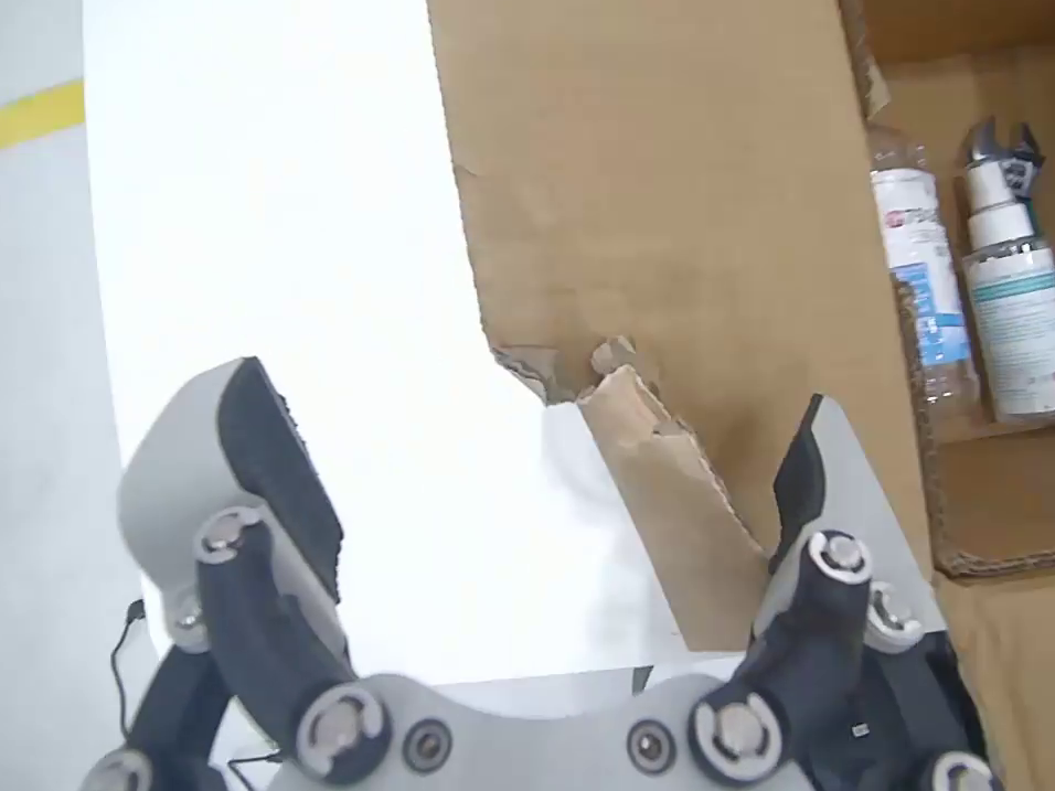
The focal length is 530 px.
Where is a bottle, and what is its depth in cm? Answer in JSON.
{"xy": [1013, 286], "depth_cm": 26.2}
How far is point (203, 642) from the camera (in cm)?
7.9
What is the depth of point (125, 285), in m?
0.347
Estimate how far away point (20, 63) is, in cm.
104.7
